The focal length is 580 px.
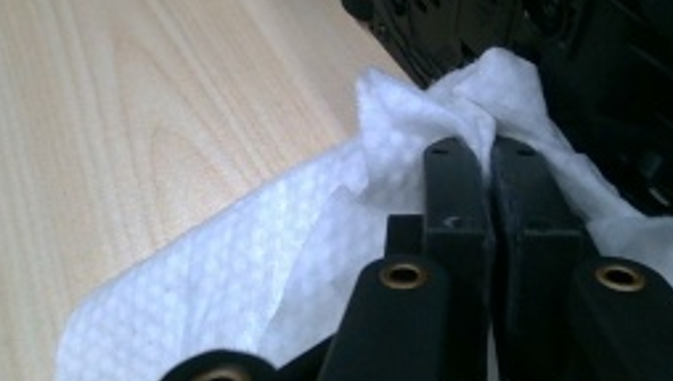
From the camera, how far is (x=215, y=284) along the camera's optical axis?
4.20 inches

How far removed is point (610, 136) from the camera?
76 mm

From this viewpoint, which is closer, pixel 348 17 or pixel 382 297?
pixel 382 297

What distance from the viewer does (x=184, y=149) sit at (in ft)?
0.518

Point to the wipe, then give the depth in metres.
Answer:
(298, 247), 0.102 metres

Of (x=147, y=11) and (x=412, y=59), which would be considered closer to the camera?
(x=412, y=59)

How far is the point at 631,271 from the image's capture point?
6.3 centimetres

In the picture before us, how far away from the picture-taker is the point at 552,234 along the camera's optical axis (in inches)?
2.64

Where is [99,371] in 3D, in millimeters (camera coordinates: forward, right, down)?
(111, -41, 31)

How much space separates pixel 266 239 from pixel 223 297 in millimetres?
12

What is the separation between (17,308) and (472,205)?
12.2 centimetres

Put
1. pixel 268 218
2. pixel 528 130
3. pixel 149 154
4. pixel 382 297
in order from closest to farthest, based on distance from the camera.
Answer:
pixel 382 297 → pixel 528 130 → pixel 268 218 → pixel 149 154

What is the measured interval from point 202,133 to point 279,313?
0.077 metres

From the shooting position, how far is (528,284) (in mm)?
69

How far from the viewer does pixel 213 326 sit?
105 mm

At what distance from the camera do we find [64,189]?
0.533 ft

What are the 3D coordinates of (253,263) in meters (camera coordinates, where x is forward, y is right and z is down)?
(0.105, -0.014, 0.012)

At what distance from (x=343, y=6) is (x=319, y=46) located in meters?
0.015
